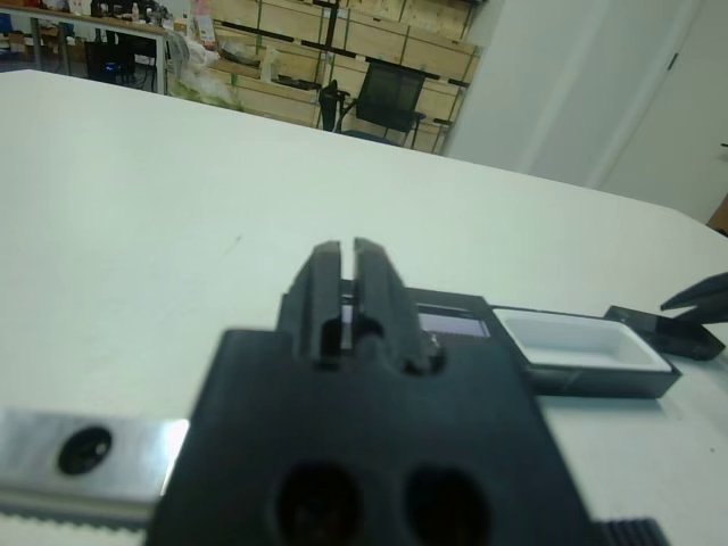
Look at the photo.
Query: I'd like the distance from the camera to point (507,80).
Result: 94.8 inches
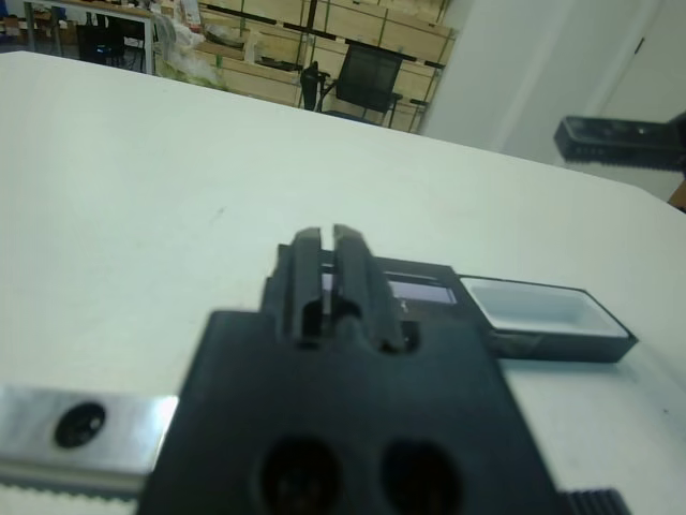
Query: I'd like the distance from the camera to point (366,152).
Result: 19.0 inches
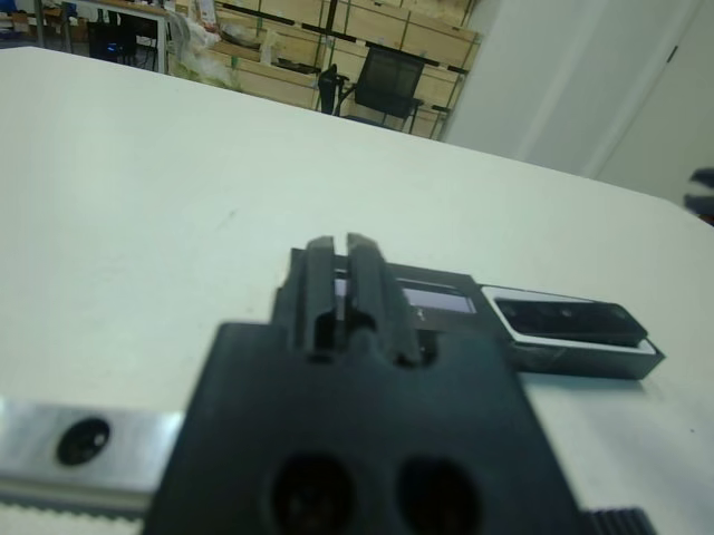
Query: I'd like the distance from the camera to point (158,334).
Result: 5.6 inches
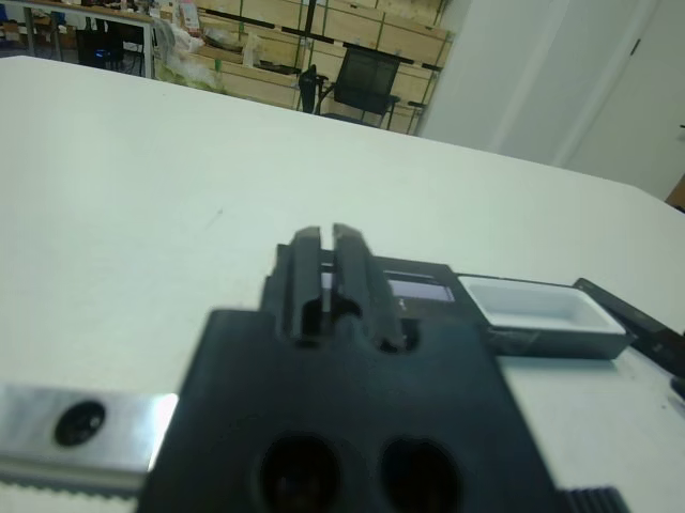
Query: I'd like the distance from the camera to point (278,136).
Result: 18.4 inches
